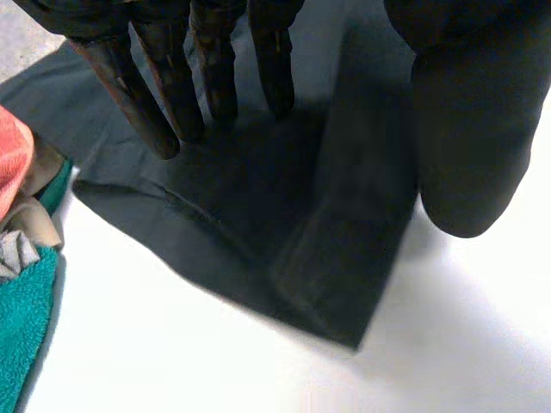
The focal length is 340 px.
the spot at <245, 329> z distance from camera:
18.4 centimetres
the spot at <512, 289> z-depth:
15.3 centimetres
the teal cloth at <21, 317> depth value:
21.0 centimetres
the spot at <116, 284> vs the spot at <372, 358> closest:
The spot at <372, 358>
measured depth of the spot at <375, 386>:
15.3 centimetres
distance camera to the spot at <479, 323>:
15.1 centimetres
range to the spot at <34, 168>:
28.6 centimetres
